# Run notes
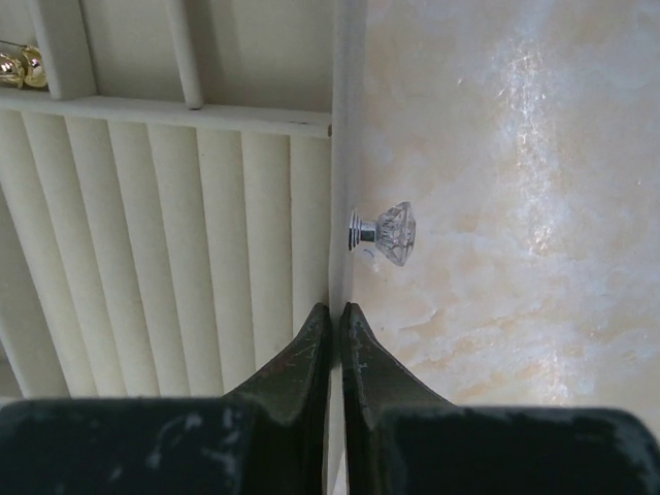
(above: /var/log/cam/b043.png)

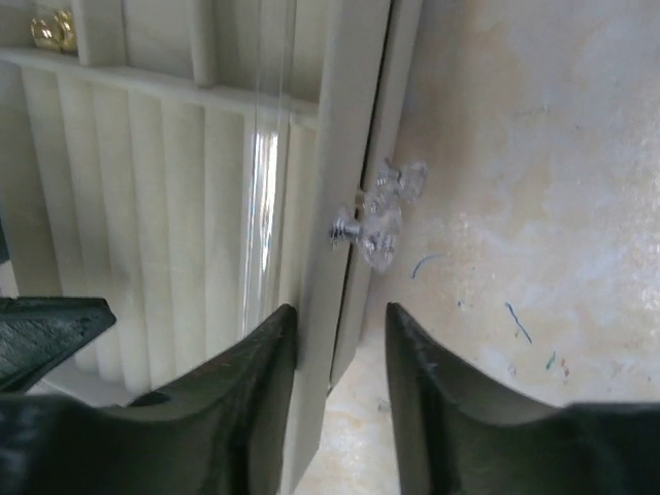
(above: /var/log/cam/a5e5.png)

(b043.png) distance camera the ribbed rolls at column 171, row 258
Estimated at 7 inches.
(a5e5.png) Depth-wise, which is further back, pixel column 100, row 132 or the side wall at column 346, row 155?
Pixel column 100, row 132 lies farther out.
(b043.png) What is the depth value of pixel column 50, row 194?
That's 7 inches.
